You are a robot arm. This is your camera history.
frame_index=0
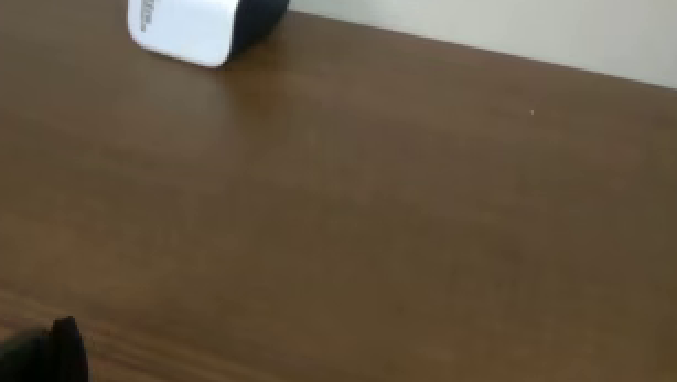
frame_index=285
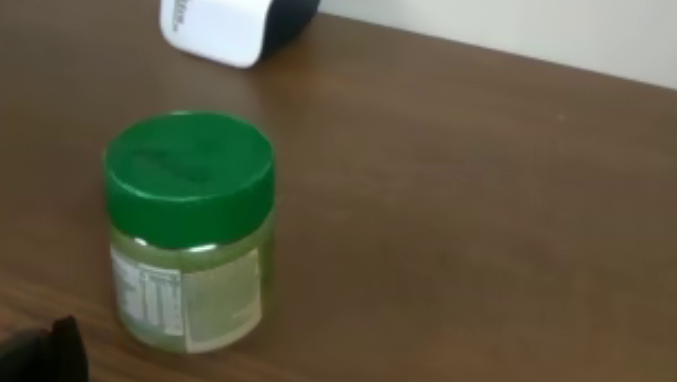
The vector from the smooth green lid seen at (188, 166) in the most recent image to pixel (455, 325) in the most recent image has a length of 146 mm.
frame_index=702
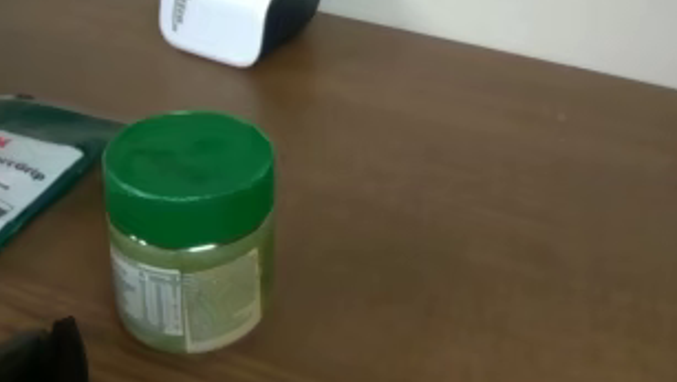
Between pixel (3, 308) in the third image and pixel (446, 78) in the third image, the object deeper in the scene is pixel (446, 78) in the third image.
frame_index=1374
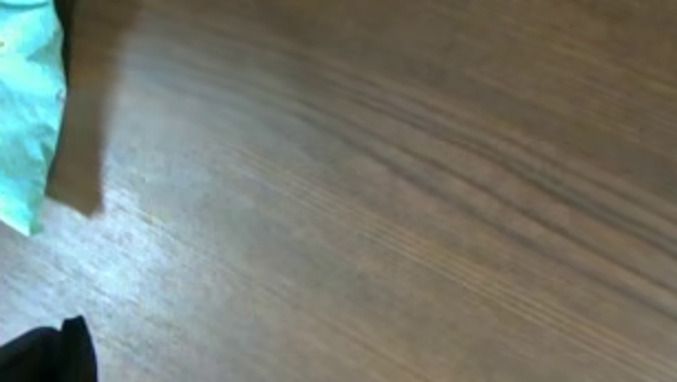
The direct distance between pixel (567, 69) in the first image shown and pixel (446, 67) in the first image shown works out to 108 mm.
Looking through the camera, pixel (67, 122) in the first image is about 466 mm away.
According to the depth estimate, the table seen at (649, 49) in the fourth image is 221 mm from the camera.
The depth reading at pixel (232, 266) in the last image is 318 mm.
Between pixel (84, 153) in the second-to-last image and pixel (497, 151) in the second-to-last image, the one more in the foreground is pixel (84, 153) in the second-to-last image.
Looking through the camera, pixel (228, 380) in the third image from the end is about 310 mm away.
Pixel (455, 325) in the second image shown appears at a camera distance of 342 mm.
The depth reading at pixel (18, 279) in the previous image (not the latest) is 351 mm.
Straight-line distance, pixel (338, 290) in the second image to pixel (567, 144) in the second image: 220 mm.
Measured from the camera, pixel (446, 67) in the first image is 573 mm away.
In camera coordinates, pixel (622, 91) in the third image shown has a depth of 561 mm.
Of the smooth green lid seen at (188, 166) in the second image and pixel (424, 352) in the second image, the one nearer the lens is the smooth green lid seen at (188, 166) in the second image.
